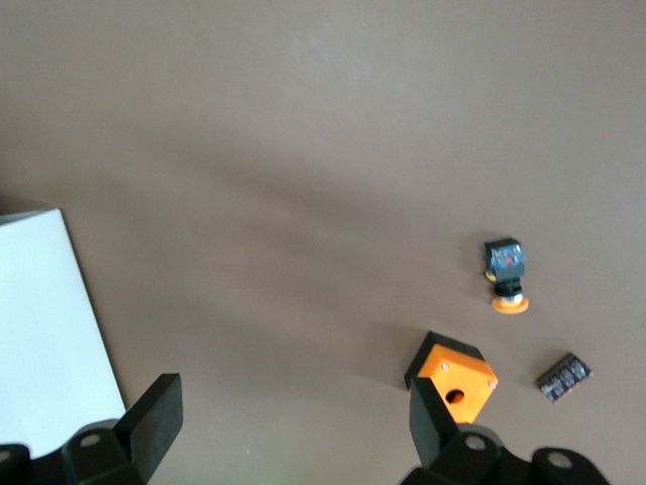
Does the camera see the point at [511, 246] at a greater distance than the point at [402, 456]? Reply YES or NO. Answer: NO
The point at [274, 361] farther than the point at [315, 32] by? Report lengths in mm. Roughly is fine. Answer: 121 mm
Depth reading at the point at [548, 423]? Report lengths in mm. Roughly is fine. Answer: 533 mm
